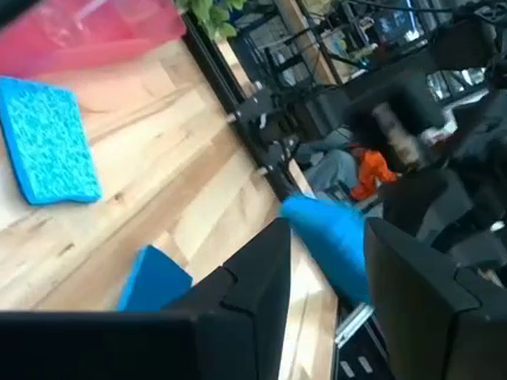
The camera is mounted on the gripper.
Q: Give your best guess for how wide the blue sponge is.
A: 64 millimetres.
Q: Please compare the tray and the blue sponge and say which is nearer to the camera.
A: The blue sponge.
Q: length the blue sponge please
A: 105 millimetres.
